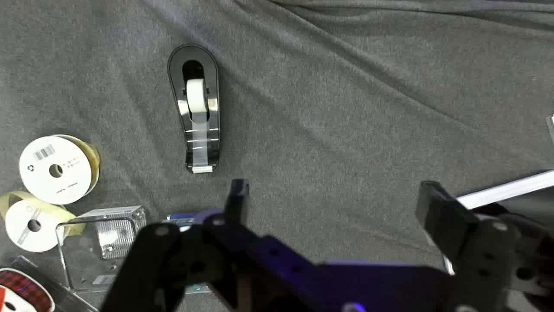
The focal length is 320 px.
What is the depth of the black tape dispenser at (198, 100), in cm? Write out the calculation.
Actual span: about 16.3 cm
Opposite edges: (187, 45), (212, 171)
Apparent span = sqrt((212 - 187)^2 + (171 - 45)^2) = 128 px
Distance = focal length * actual span / apparent span = 320 * 16.3 / 128 = 40.8 cm
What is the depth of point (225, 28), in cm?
43.5
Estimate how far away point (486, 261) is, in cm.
8.8
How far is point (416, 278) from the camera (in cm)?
9.0
